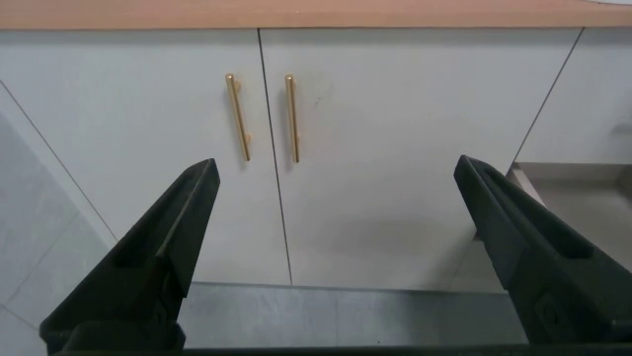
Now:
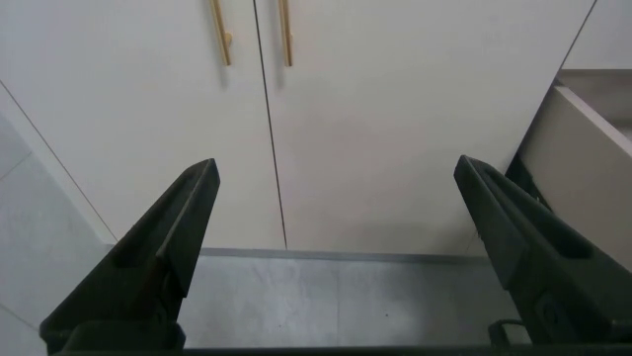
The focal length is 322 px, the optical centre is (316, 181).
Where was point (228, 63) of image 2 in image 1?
[247, 159]
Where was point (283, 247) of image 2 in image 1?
[288, 282]
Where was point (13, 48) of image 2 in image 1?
[70, 139]
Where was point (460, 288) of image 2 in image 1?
[444, 317]
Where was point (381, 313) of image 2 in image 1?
[374, 340]
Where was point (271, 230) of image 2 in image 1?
[278, 270]
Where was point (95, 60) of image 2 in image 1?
[136, 148]
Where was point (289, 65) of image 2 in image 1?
[297, 161]
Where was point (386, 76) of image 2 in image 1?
[376, 164]
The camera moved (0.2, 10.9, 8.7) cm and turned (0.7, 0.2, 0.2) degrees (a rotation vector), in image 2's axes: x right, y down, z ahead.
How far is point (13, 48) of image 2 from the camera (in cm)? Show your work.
In image 1: (70, 139)
Lens distortion: small
Corrected for the turn = (70, 139) rotated by (-0.7, -0.2, -0.2) degrees = (68, 144)
Parallax in y = 144 - 48 = 96 px
Pixels from centre = 144 - 181 = -37 px
Depth = (focal length · move down - pixels from centre · move ahead) / parallax = (322 · 10.9 - (-37) · 8.7) / 96 = (3509.8 - (-321.9)) / 96 = 3831.7 / 96 = 39.9 cm
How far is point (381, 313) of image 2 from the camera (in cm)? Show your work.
In image 1: (374, 340)
Lens distortion: small
Corrected for the turn = (374, 340) rotated by (-0.7, -0.2, -0.2) degrees = (374, 345)
Parallax in y = 345 - 313 = 32 px
Pixels from centre = 345 - 181 = 164 px
Depth = (focal length · move down - pixels from centre · move ahead) / parallax = (322 · 10.9 - 164 · 8.7) / 32 = (3509.8 - 1426.8) / 32 = 2083 / 32 = 65.1 cm
